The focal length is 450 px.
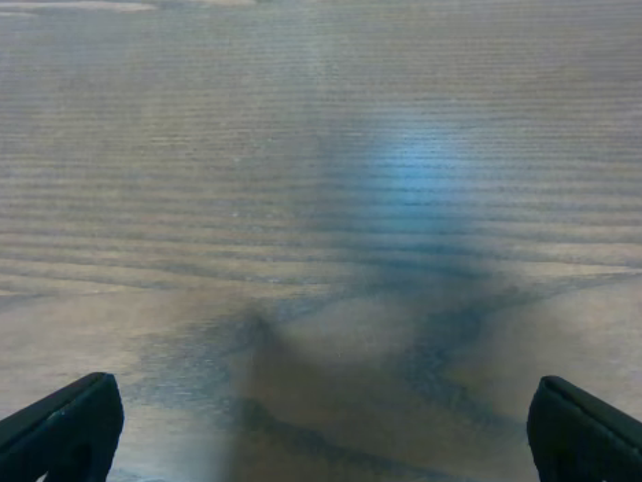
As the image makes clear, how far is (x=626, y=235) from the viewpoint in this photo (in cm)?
19.1

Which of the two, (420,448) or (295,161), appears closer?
(420,448)

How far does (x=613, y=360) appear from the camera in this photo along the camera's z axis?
170 mm

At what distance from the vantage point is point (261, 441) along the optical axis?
16.5 cm

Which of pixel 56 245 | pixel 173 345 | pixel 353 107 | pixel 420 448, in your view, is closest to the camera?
pixel 420 448

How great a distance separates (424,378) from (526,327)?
4.6cm

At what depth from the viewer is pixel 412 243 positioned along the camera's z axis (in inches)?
7.66

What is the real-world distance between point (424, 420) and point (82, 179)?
0.629 feet

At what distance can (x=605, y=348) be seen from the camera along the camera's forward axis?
172 millimetres

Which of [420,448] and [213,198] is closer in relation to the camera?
[420,448]

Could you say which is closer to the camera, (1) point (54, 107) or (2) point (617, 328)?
(2) point (617, 328)

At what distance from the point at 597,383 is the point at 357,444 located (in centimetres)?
9.3

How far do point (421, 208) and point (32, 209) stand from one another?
0.609ft

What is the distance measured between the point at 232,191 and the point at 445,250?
3.98 inches

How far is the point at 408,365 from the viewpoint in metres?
0.17

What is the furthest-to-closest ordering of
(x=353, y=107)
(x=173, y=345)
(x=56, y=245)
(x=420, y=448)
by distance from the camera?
(x=353, y=107), (x=56, y=245), (x=173, y=345), (x=420, y=448)

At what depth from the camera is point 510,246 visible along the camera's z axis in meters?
0.19

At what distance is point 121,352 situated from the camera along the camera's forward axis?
0.18 meters

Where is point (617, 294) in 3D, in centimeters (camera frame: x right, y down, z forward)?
(12.1, 2.2, 18.0)

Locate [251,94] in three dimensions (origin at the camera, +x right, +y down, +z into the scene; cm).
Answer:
(-3.7, -7.8, 23.6)

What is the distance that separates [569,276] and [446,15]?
16.2 centimetres

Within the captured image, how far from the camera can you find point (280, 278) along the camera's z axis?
0.19 meters

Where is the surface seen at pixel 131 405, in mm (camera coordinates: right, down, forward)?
(-74, 64, 173)
